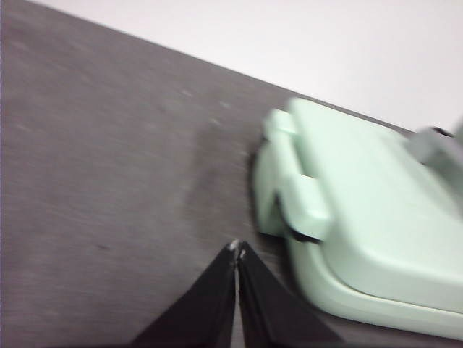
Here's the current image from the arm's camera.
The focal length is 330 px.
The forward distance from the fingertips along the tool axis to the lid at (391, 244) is 8 centimeters.
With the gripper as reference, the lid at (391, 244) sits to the right.
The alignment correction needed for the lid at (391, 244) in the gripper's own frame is 10 centimeters right and 5 centimeters down.
